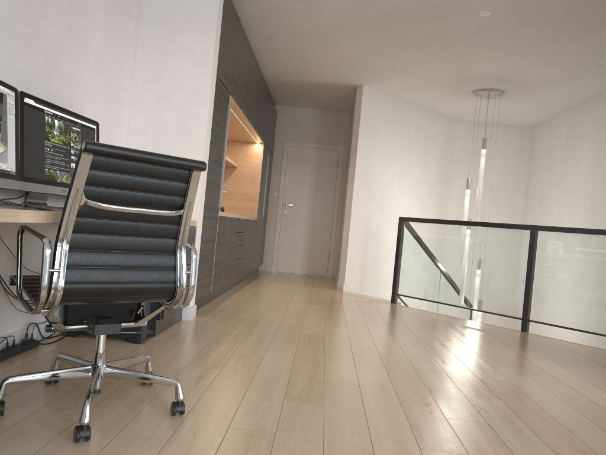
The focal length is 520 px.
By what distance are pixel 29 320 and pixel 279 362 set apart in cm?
139

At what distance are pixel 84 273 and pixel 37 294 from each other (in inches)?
9.0

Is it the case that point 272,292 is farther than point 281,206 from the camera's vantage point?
No

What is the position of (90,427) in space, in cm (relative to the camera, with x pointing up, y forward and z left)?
(-66, 175, 71)

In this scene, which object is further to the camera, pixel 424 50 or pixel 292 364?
pixel 424 50

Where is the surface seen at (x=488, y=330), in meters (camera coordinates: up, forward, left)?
(-0.94, 4.77, -1.69)

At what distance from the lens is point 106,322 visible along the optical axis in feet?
6.60

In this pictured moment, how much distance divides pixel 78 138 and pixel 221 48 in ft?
5.56

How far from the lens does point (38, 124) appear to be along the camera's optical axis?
101 inches

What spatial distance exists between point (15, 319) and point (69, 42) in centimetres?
157

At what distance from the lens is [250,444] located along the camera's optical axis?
1.85 meters

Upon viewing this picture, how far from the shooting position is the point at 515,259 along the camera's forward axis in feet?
16.5

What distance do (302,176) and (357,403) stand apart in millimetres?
6304

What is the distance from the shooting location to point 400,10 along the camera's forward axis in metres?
4.49

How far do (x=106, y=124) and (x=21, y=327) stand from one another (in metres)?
1.48

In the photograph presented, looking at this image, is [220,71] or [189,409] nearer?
[189,409]

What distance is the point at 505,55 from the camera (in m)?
5.32

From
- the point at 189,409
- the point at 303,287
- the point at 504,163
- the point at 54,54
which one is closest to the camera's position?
the point at 189,409

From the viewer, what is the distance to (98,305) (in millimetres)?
3102

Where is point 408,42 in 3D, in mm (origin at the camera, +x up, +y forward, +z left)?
(1834, 5221, -1051)

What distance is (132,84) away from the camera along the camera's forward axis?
13.0ft

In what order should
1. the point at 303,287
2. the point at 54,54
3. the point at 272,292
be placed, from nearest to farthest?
the point at 54,54
the point at 272,292
the point at 303,287

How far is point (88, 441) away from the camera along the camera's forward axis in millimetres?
1753
